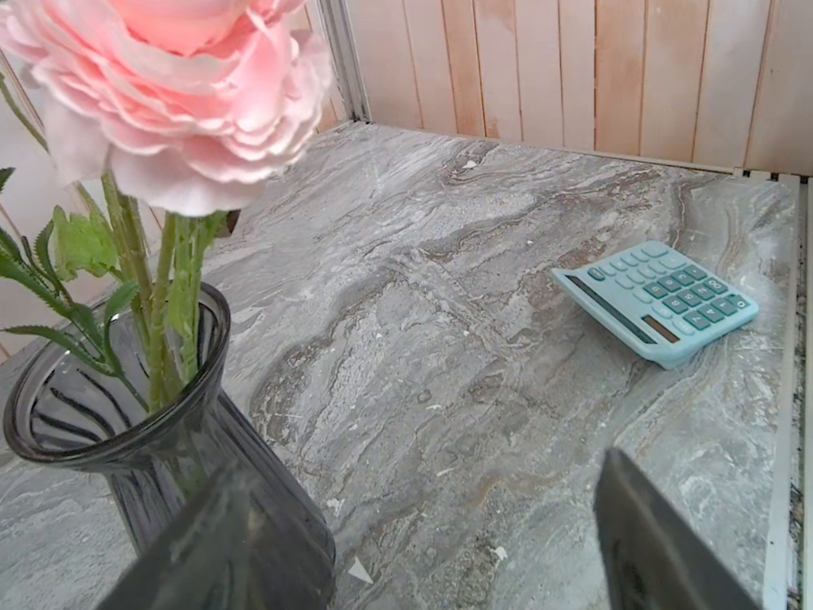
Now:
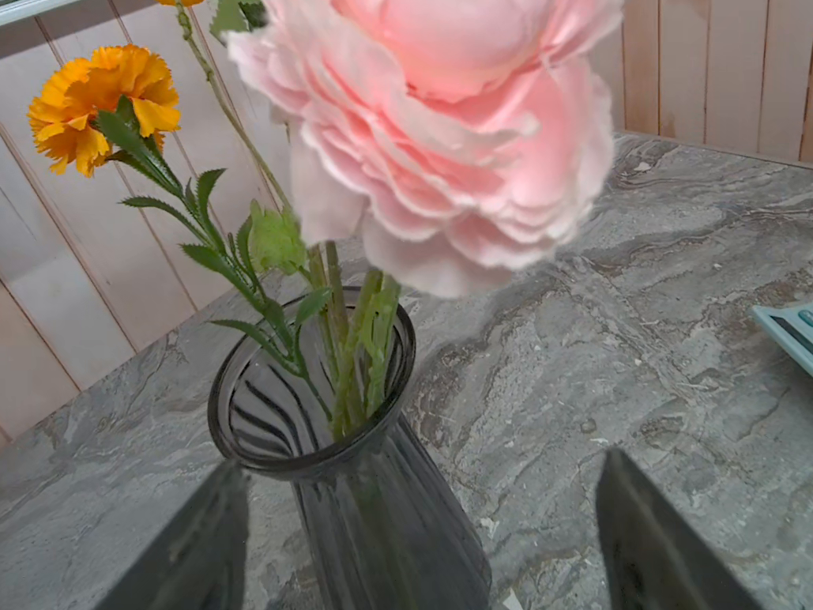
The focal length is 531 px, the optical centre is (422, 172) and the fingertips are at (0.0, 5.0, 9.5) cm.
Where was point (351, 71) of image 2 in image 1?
[75, 20]
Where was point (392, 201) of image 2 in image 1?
[125, 127]
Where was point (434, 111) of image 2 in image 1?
[155, 50]
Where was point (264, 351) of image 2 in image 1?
[72, 356]
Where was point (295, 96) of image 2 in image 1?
[36, 52]
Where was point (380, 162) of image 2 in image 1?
[114, 98]
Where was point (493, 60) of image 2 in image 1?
[204, 12]
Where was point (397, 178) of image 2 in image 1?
[131, 111]
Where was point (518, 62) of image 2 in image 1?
[232, 18]
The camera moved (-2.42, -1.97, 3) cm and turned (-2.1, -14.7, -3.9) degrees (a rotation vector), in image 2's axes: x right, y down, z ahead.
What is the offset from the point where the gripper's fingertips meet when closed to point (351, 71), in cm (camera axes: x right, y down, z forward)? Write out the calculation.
Match in image 1: (75, 20)
Lens distortion: small
With the camera's turn undone = (75, 20) rotated by (2.1, 14.7, 3.9) degrees = (252, 1)
Shift in x = 252 − 351 = -99 px
Pixels from centre = 252 − 422 = -170 px
Depth = (focal length × move right − pixels from centre × move ahead) ÷ shift = (531 × (-2.42) − (-170) × 3) ÷ (-99) = (-1285.02 − (-510)) ÷ (-99) = -775.02 ÷ (-99) = 7.8 cm
Right of the camera = (x − centre x) × depth ÷ focal length = (351 − 422) × 7.8 ÷ 531 = -1.0 cm
Down from the camera = (y − centre y) × depth ÷ focal length = (71 − 172) × 7.8 ÷ 531 = -1.5 cm
From the fingertips = (right, down, depth) − fingertips = (-1.0, -1.5, 7.8) − (0.0, 5.0, 9.5) = (-1.0, -6.5, -1.7) cm
Would closing now pinch that exact spot? no
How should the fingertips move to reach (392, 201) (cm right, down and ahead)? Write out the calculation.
Match in image 1: (125, 127)
Lens distortion: small
With the camera's turn undone = (125, 127) rotated by (2.1, 14.7, 3.9) degrees = (287, 99)
Shift in x = 287 − 392 = -105 px
Pixels from centre = 287 − 422 = -135 px
Depth = (focal length × move right − pixels from centre × move ahead) ÷ shift = (531 × (-2.42) − (-135) × 3) ÷ (-105) = (-1285.02 − (-405)) ÷ (-105) = -880.02 ÷ (-105) = 8.4 cm
Right of the camera = (x − centre x) × depth ÷ focal length = (392 − 422) × 8.4 ÷ 531 = -0.5 cm
Down from the camera = (y − centre y) × depth ÷ focal length = (201 − 172) × 8.4 ÷ 531 = 0.5 cm
From the fingertips = (right, down, depth) − fingertips = (-0.5, 0.5, 8.4) − (0.0, 5.0, 9.5) = (-0.5, -4.5, -1.1) cm
Would closing now pinch that exact spot? no
